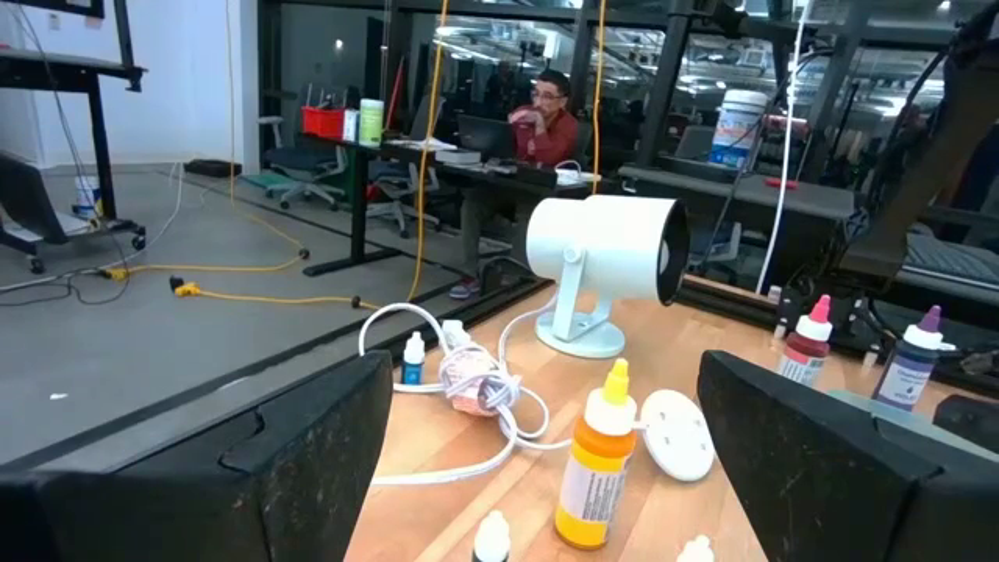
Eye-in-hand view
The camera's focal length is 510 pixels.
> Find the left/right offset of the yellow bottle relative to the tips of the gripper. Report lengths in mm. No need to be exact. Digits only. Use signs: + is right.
45
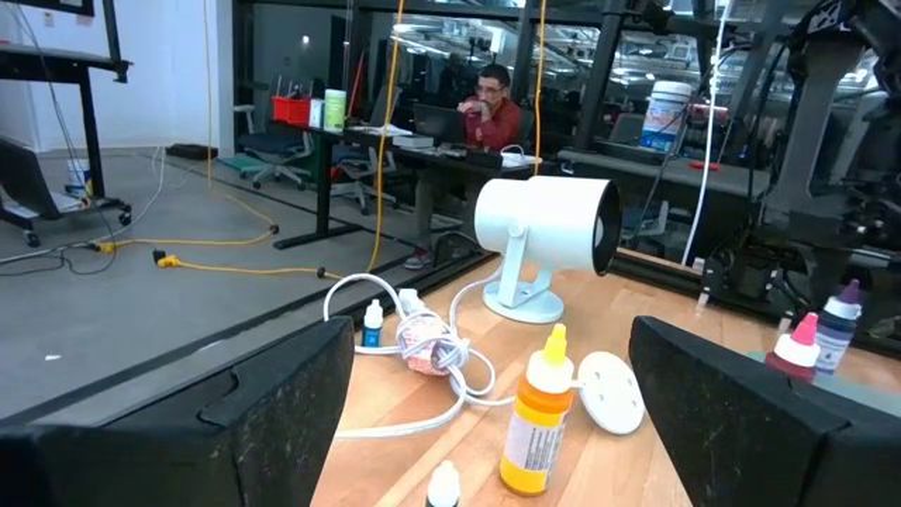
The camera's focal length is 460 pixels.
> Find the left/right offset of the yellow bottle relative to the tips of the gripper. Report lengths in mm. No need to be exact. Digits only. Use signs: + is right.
45
